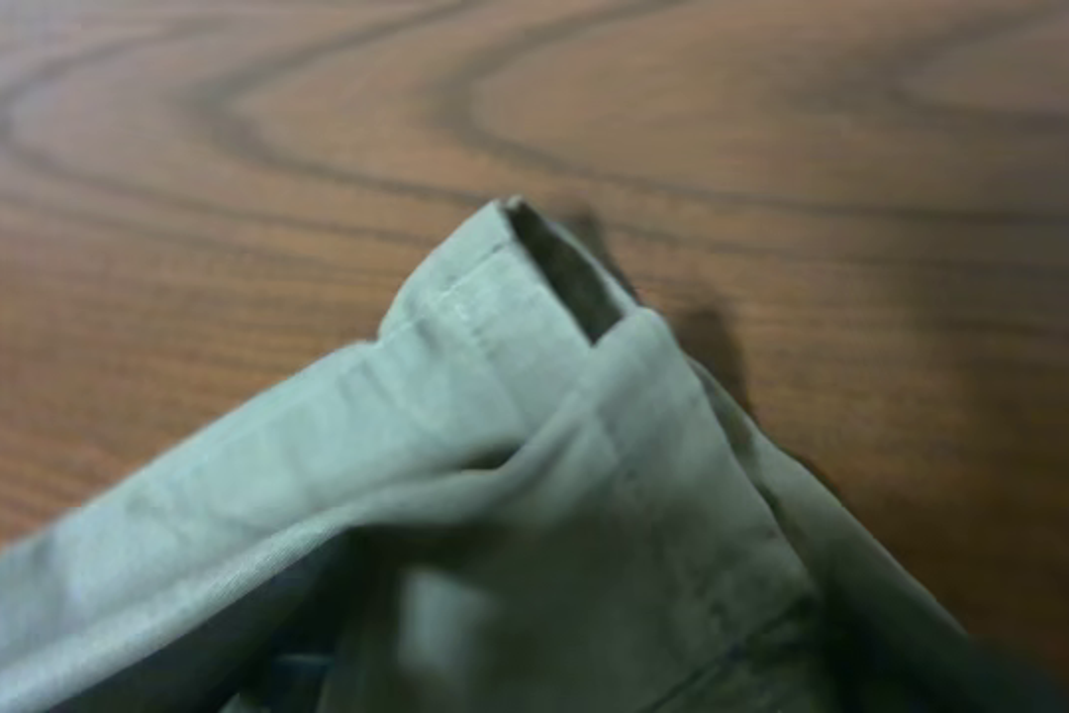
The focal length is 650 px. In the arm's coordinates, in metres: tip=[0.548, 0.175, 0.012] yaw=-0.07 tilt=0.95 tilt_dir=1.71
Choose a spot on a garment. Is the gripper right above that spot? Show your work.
Garment: pixel (493, 523)
Going straight down, the gripper lands at: (608, 603)
Gap right in the image ≈ -0.021 m
Gap up in the image ≈ 0.015 m
Image right, in the arm's axes = (cos(yaw), sin(yaw)) = (cos(-0.07), sin(-0.07)) = (0.998, -0.070)
Image up, in the arm's axes = (-sin(yaw), cos(yaw)) = (0.070, 0.998)
Move = gap right × image right + gap up × image up = -0.021 × (0.998, -0.070) + 0.015 × (0.070, 0.998) = (-0.020, 0.016) m
Target = tip + move = (0.548, 0.175) + (-0.020, 0.016) = (0.528, 0.191) m
Length of the move = √((-0.020)² + 0.016²) = 0.026 m
Lined up (within 0.02 m)? 0.026 ≥ 0.02, so no
